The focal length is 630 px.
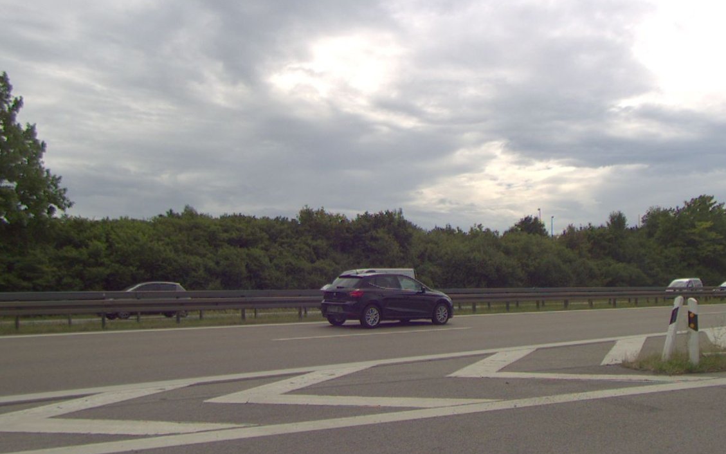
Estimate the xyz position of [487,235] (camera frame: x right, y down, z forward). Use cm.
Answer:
(1239, 88, 6337)

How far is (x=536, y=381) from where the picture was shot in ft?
26.4

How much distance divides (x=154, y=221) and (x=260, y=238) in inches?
274

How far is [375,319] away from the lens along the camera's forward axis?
16683 mm

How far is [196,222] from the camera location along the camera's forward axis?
42.2m

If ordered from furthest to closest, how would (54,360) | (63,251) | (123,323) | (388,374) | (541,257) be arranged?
(541,257) → (63,251) → (123,323) → (54,360) → (388,374)

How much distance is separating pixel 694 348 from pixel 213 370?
7.63 meters

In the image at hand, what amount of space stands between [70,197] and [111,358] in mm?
29961

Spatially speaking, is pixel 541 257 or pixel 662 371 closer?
pixel 662 371

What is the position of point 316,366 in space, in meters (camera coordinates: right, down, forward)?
(-0.67, 1.94, 9.06)

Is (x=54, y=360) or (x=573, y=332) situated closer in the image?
(x=54, y=360)

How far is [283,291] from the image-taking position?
15010 mm

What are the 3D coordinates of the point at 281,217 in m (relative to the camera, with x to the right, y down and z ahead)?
(-6.00, -0.60, 46.40)

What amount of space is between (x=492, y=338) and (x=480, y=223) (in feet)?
183

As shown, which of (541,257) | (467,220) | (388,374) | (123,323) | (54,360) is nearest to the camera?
(388,374)

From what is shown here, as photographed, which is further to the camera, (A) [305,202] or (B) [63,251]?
(A) [305,202]

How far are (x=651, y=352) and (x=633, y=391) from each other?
2794 mm

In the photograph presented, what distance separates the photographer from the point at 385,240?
47.1m

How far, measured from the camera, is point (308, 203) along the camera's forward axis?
1943 inches

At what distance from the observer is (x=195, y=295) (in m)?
17.4

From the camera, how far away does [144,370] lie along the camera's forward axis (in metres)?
8.48

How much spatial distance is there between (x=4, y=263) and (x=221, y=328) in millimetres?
24441

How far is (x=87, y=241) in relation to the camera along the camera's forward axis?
3419 cm
